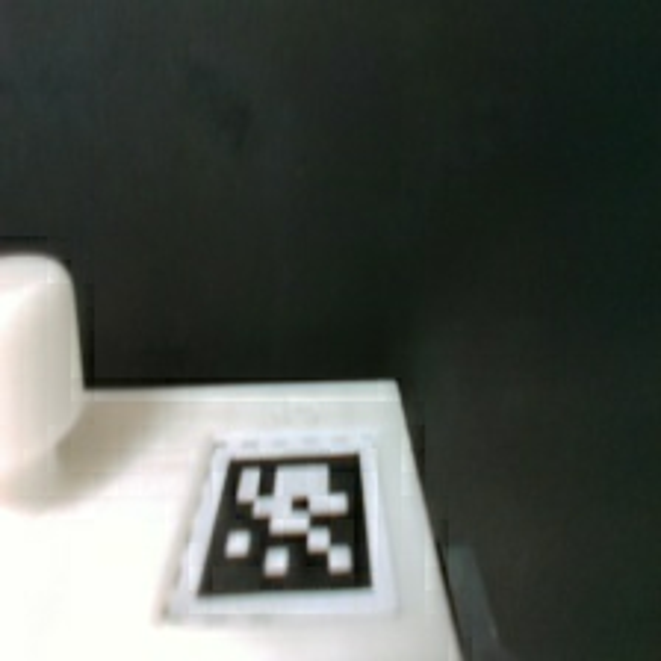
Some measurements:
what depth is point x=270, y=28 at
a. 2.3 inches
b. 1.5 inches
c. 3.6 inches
c
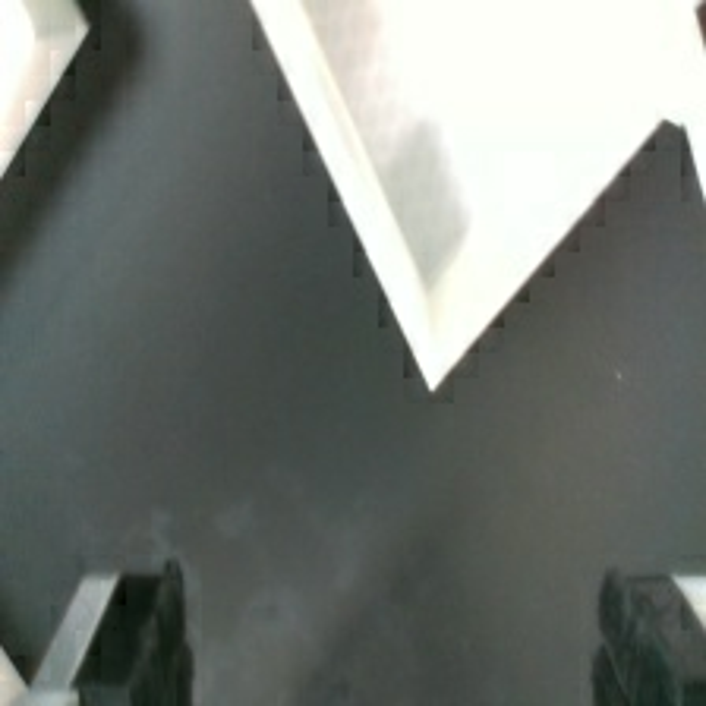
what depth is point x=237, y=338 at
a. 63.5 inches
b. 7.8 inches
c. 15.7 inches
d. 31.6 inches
b
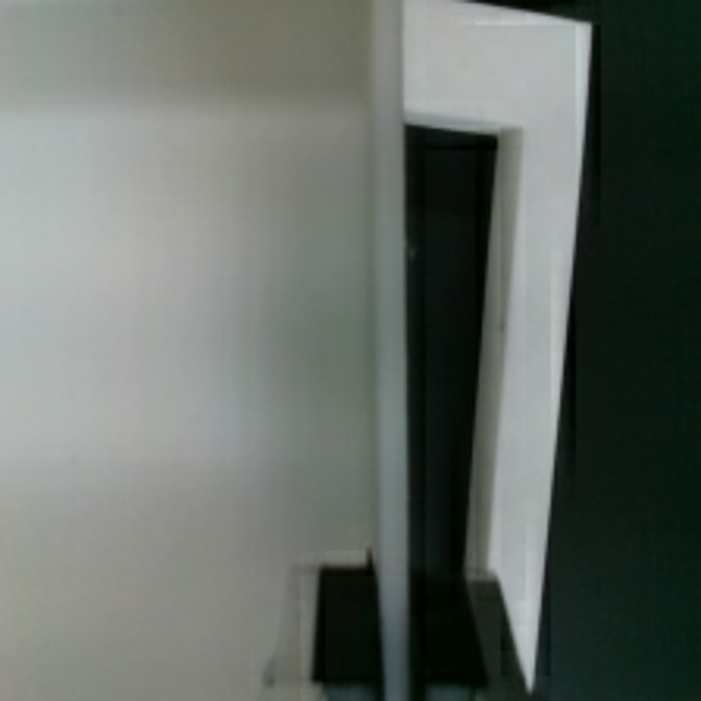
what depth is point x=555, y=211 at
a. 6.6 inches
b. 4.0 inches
a
